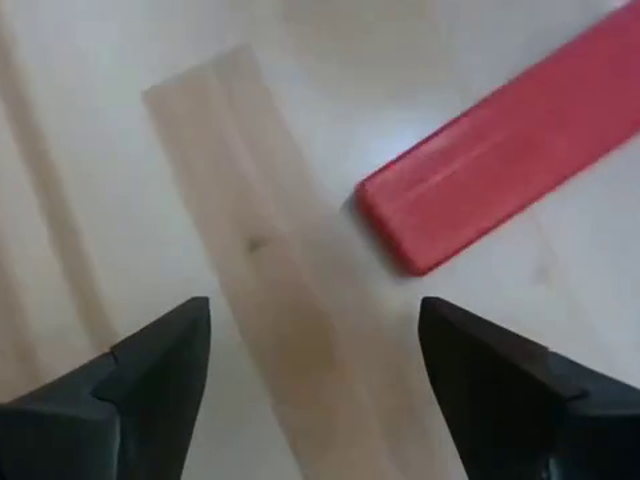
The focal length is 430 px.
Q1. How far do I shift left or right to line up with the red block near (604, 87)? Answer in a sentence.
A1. I need to move sideways to line up with the red block, and the move is 7.6 cm to the right.

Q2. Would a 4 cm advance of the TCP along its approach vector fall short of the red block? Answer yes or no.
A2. no

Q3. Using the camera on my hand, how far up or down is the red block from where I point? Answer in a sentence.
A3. Relative to where the jaws point in the wrist view, the red block is 5.5 cm up.

